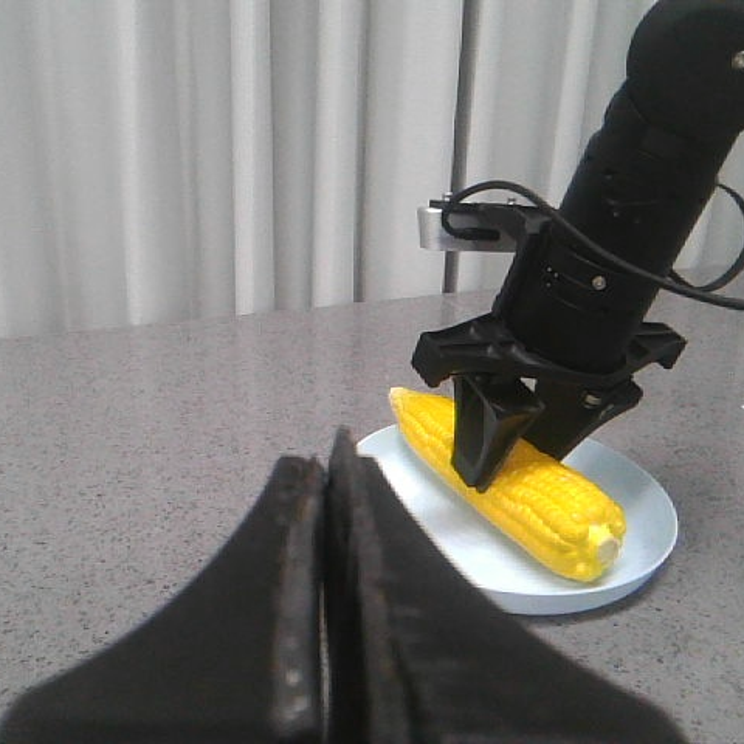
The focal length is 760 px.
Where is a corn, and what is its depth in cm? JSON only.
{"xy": [543, 504], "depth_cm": 37.3}
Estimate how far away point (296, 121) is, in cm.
76.6
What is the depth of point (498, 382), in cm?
36.7
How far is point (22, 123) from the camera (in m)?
0.67
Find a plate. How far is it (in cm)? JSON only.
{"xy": [523, 588], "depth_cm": 37.3}
